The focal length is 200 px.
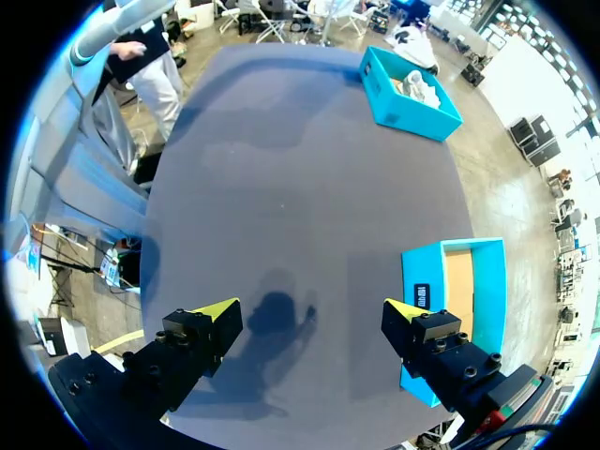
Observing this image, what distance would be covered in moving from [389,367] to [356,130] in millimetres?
650

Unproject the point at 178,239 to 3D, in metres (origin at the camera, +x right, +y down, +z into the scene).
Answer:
(-0.305, 0.020, 0.373)

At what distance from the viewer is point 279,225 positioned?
0.419 metres

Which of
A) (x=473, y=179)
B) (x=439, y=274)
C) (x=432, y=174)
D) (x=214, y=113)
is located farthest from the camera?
(x=473, y=179)

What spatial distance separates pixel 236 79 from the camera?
1.699 feet

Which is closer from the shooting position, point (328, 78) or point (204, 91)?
point (204, 91)

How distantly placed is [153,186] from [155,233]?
0.447 ft

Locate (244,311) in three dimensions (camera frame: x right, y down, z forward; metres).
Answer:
(-0.141, 0.167, 0.364)

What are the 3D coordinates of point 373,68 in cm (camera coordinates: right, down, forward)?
(21.2, -56.8, 49.6)

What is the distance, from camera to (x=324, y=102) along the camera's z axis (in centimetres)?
53.3

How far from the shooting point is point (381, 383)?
361mm

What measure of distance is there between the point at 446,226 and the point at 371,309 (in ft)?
1.116

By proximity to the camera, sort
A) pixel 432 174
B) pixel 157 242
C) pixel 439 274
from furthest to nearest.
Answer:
pixel 432 174, pixel 157 242, pixel 439 274

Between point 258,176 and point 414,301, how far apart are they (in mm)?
458

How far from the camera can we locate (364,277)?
16.54 inches

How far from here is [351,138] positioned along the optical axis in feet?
1.668

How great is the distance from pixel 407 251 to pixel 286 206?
29.8 centimetres

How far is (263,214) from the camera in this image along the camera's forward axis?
0.419 metres

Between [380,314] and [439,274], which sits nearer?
[439,274]

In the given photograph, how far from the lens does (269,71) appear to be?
548mm

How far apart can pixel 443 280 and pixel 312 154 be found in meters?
0.414

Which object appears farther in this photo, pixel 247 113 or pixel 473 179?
pixel 473 179

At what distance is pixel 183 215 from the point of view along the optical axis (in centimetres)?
38.8
